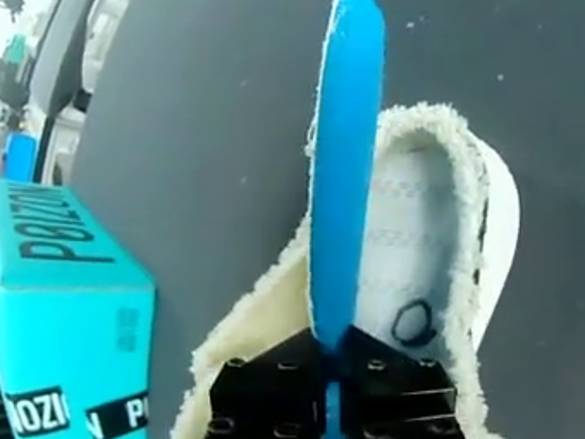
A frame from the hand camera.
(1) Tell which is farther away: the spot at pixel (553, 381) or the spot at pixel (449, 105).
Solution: spot at pixel (449, 105)
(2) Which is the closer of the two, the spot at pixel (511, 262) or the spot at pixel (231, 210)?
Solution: spot at pixel (511, 262)
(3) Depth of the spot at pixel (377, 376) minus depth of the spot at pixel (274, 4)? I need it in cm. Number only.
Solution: -17.9
